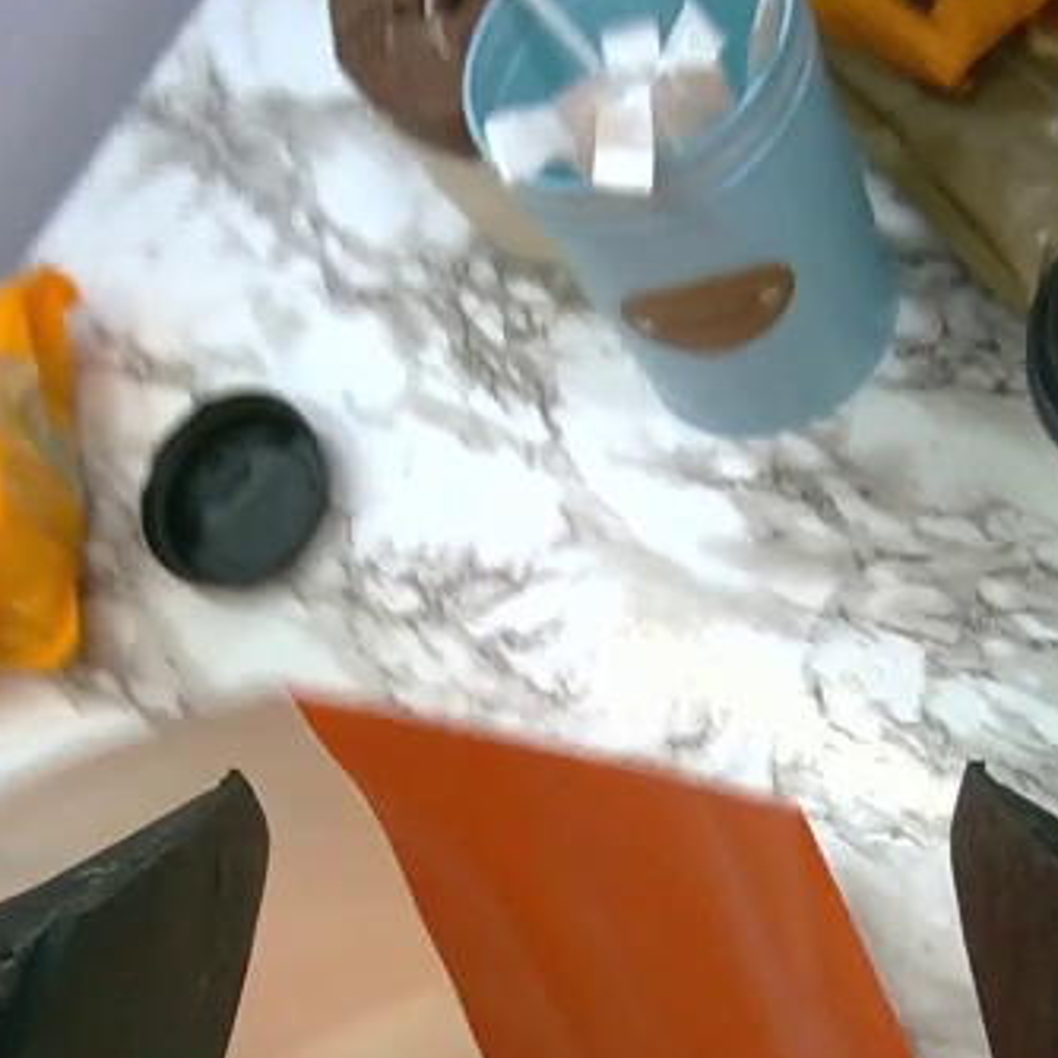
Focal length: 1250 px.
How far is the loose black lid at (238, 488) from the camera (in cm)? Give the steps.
True size: about 9.2 cm
Edges: (191, 584), (283, 400)
Apparent size = sqrt((283 - 191)^2 + (584 - 400)^2) = 206 px
Distance = focal length * true size / apparent size = 1250 * 9.2 / 206 = 55.8 cm
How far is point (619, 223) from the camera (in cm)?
36.1
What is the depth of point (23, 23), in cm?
66.0
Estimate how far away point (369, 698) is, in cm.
51.0
